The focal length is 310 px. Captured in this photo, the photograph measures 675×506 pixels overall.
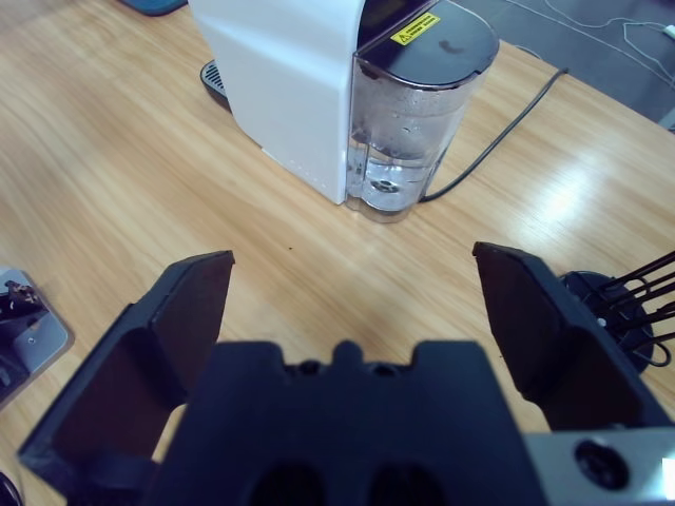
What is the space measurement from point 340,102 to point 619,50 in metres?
2.54

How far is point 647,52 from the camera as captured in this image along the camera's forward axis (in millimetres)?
1806

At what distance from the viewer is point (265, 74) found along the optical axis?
0.27m

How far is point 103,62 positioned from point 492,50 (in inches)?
20.52

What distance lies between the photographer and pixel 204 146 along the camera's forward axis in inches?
15.01

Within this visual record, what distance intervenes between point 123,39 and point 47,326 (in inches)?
17.46

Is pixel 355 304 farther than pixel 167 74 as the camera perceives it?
No

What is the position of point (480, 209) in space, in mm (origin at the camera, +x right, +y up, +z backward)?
(155, 68, -362)

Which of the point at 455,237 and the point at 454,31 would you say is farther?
the point at 455,237

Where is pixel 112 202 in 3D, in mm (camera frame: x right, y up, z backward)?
(-257, 72, -342)

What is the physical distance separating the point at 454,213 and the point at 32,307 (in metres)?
0.42

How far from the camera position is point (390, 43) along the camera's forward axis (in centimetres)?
20.8

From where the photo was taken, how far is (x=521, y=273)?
88mm

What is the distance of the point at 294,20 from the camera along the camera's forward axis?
0.21m

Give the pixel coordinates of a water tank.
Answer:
(417, 117)

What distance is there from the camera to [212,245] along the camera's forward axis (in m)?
0.33

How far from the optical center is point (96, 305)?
296 millimetres

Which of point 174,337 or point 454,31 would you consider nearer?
point 174,337
